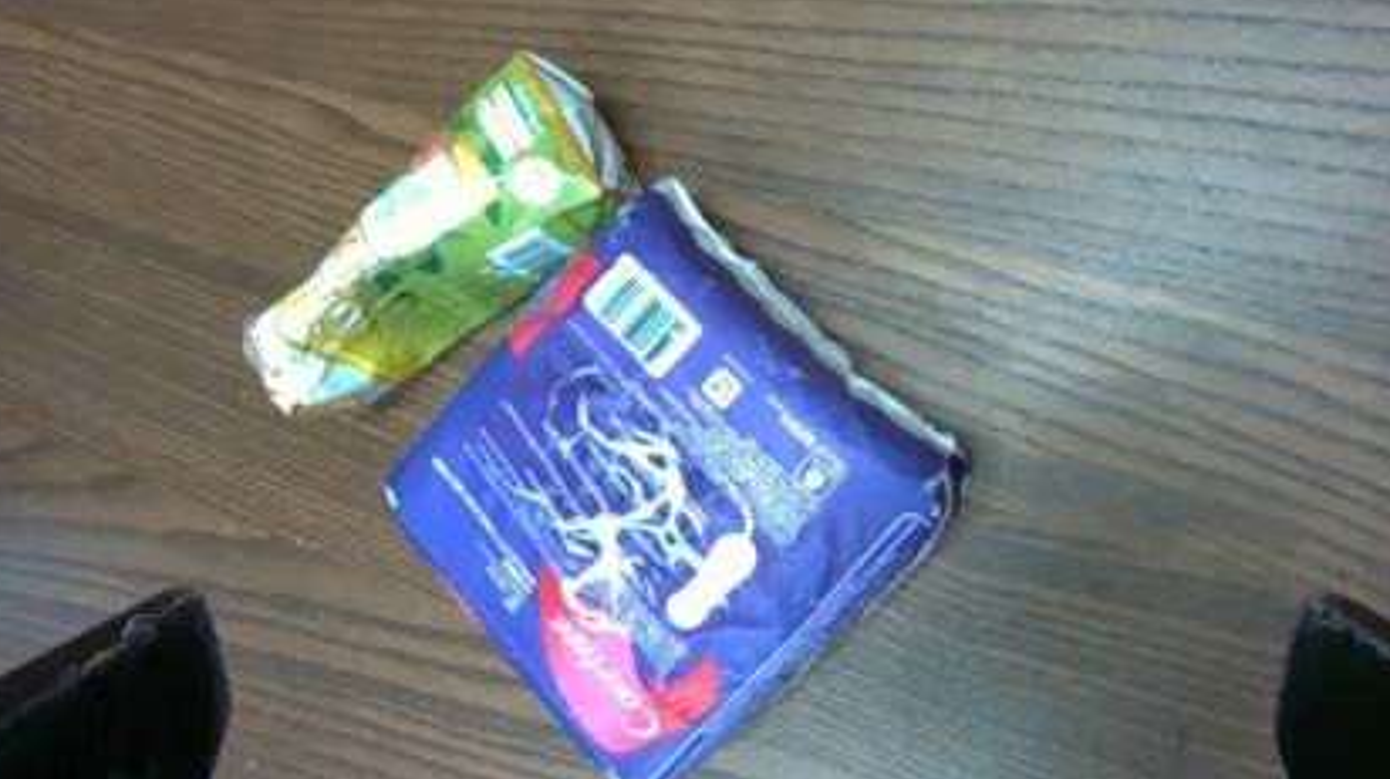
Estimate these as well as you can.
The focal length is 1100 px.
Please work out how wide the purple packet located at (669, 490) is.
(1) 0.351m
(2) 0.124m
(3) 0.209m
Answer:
(2) 0.124m
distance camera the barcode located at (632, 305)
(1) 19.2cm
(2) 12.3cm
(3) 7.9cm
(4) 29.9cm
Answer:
(4) 29.9cm
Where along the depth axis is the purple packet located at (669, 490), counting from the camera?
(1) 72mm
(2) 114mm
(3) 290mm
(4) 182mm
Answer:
(3) 290mm
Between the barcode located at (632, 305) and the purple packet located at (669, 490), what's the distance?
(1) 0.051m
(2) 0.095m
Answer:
(1) 0.051m
